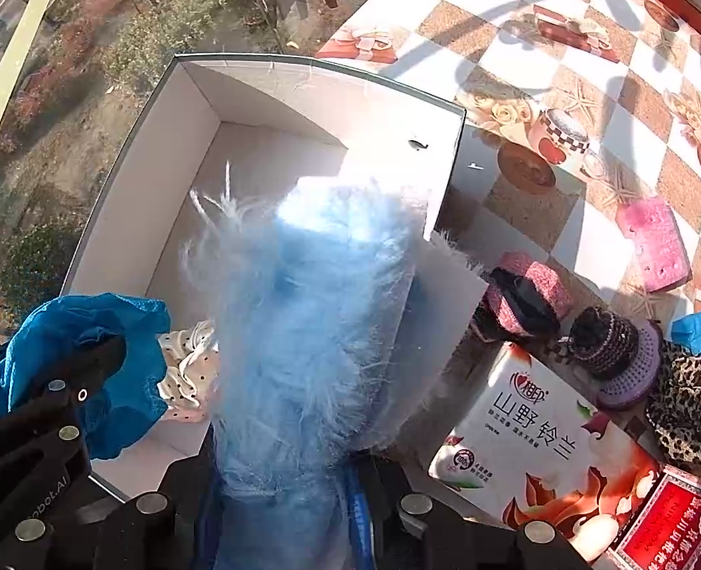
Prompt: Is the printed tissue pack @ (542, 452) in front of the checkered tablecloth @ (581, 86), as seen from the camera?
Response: yes

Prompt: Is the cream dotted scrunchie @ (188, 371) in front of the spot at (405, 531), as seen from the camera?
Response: no

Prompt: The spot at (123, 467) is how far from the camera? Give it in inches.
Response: about 9.0 in

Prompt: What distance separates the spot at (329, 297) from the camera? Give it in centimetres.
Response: about 9.4 cm

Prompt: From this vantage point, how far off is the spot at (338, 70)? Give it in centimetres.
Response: about 22.7 cm

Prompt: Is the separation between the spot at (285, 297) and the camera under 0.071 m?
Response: no

